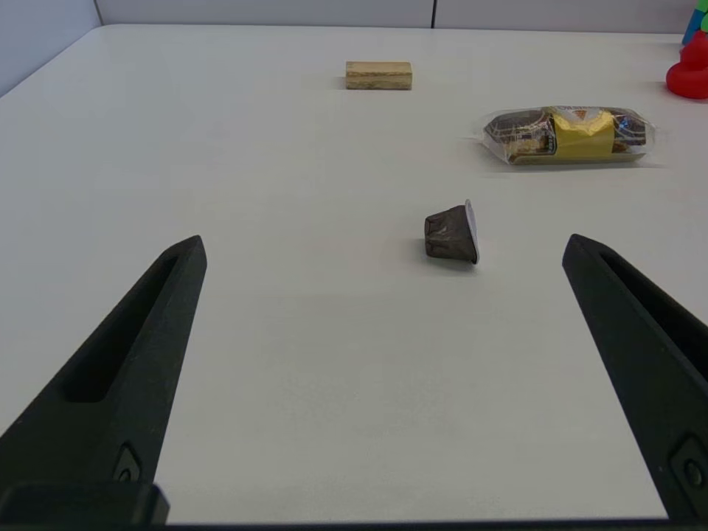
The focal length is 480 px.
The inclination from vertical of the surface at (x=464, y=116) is 90 degrees.
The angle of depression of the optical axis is 42 degrees.
